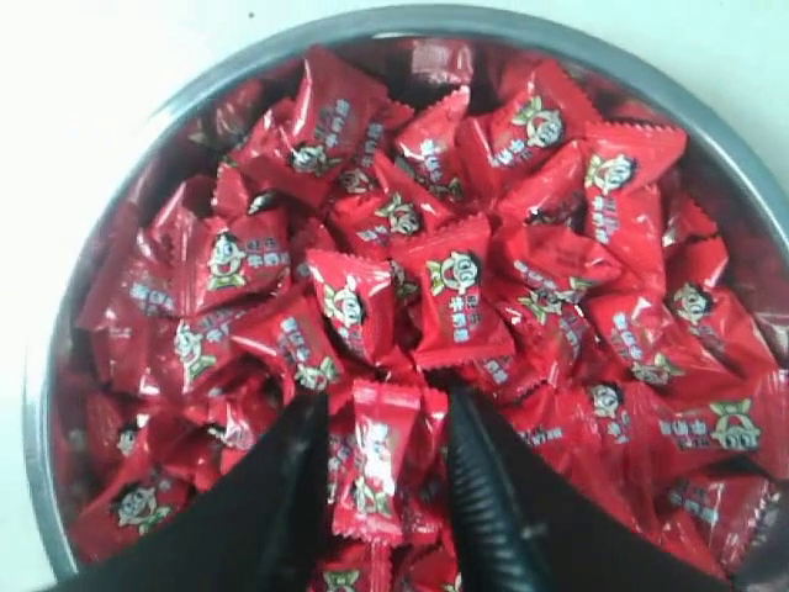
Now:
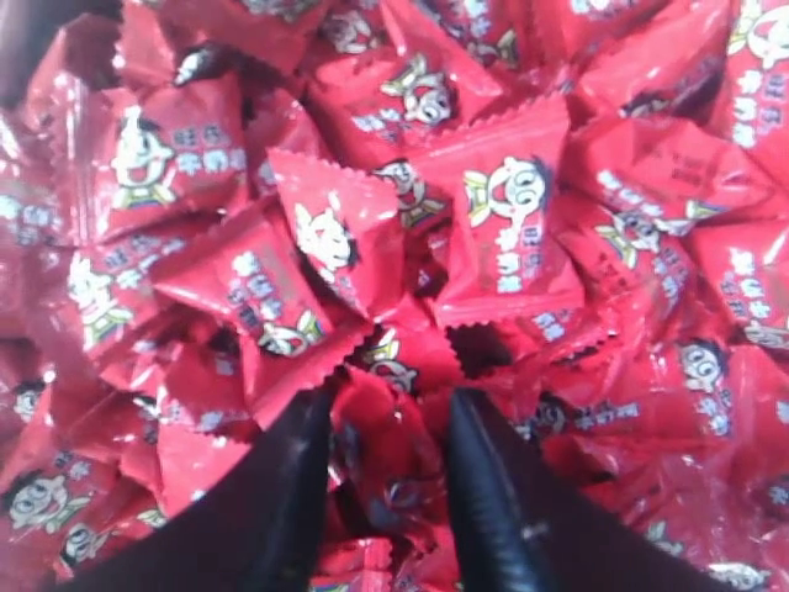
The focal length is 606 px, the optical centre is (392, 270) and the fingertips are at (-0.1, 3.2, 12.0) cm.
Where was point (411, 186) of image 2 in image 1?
[395, 275]
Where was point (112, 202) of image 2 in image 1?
[207, 287]
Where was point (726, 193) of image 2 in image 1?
[594, 272]
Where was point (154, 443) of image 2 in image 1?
[219, 465]
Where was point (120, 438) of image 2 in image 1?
[195, 461]
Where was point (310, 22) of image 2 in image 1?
[330, 175]
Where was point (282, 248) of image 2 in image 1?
[313, 316]
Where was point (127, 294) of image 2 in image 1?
[213, 345]
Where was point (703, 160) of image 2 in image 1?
[576, 251]
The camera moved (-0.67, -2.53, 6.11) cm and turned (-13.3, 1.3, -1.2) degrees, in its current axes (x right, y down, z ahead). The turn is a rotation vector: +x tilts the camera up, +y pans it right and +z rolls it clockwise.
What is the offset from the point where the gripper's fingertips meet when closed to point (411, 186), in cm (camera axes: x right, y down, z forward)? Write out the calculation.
Match in image 1: (395, 275)
Lens distortion: small
With the camera's turn undone = (395, 275) rotated by (13.3, -1.3, 1.2) degrees = (382, 132)
Disparity in y = 132 - 186 = -54 px
Pixels from centre = 132 - 270 = -138 px
Depth = (focal length × move down - pixels from centre × move ahead) / disparity = (606 × (-2.53) - (-138) × 6.11) / (-54) = (-1533.18 - (-843.18)) / (-54) = -690 / (-54) = 12.8 cm
Right of the camera = (x - centre x) × depth / focal length = (411 - 392) × 12.8 / 606 = 0.4 cm
Down from the camera = (y - centre y) × depth / focal length = (186 - 270) × 12.8 / 606 = -1.8 cm
Offset = (right, down, depth) - fingertips = (0.4, -1.8, 12.8) - (-0.1, 3.2, 12.0) = (0.5, -5.0, 0.8) cm
Between the fingers? no
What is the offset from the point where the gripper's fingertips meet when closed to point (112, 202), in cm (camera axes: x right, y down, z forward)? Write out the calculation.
Match in image 1: (207, 287)
Lens distortion: small
With the camera's turn undone = (207, 287) rotated by (13.3, -1.3, 1.2) degrees = (189, 140)
Disparity in x = 189 - 112 = 77 px
Pixels from centre = 189 - 392 = -203 px
Depth = (focal length × move right - pixels from centre × move ahead) / disparity = (606 × (-0.67) - (-203) × 6.11) / 77 = (-406.02 - (-1240.33)) / 77 = 834.31 / 77 = 10.8 cm
Right of the camera = (x - centre x) × depth / focal length = (112 - 392) × 10.8 / 606 = -5.0 cm
Down from the camera = (y - centre y) × depth / focal length = (202 - 270) × 10.8 / 606 = -1.2 cm
Offset = (right, down, depth) - fingertips = (-5.0, -1.2, 10.8) - (-0.1, 3.2, 12.0) = (-4.9, -4.4, -1.2) cm
Between the fingers? no
